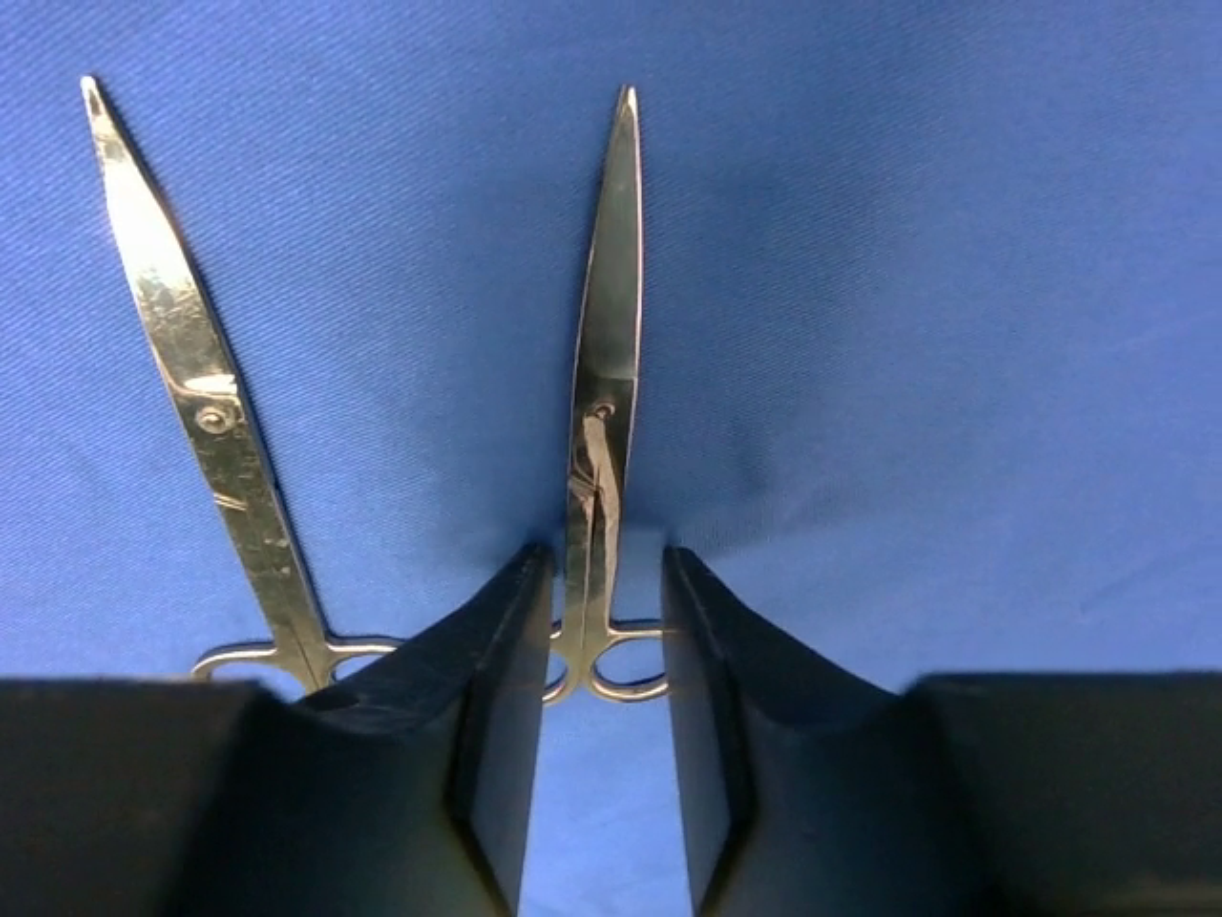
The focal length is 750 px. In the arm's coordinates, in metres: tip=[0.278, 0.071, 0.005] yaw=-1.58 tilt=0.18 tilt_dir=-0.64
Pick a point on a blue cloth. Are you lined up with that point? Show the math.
Blue cloth: pixel (930, 411)
Where the gripper would land: (592, 550)
Gap right in the image: about 0.060 m
Gap up in the image: about 0.032 m
Image right, in the arm's axes = (cos(yaw), sin(yaw)) = (cos(-1.58), sin(-1.58)) = (-0.009, -1.000)
Image up, in the arm's axes = (-sin(yaw), cos(yaw)) = (1.000, -0.009)
Move = gap right * image right + gap up * image up = 0.060 * (-0.009, -1.000) + 0.032 * (1.000, -0.009) = (0.031, -0.060) m
Target = tip + move = (0.278, 0.071) + (0.031, -0.060) = (0.309, 0.011) m
Distance to move = sqrt(0.031^2 + (-0.060)^2) = 0.068 m
Lined up (within 0.02 m)? 0.068 >= 0.02, so no
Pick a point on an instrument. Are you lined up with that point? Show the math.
Instrument: pixel (608, 339)
Where the gripper would land: (592, 550)
Gap right in the image: about 0.003 m
Gap up in the image: about 0.051 m
Image right, in the arm's axes = (cos(yaw), sin(yaw)) = (cos(-1.58), sin(-1.58)) = (-0.009, -1.000)
Image up, in the arm's axes = (-sin(yaw), cos(yaw)) = (1.000, -0.009)
Move = gap right * image right + gap up * image up = 0.003 * (-0.009, -1.000) + 0.051 * (1.000, -0.009) = (0.051, -0.003) m
Target = tip + move = (0.278, 0.071) + (0.051, -0.003) = (0.329, 0.068) m
Distance to move = sqrt(0.051^2 + (-0.003)^2) = 0.051 m
Lined up (within 0.02 m)? 0.051 >= 0.02, so no
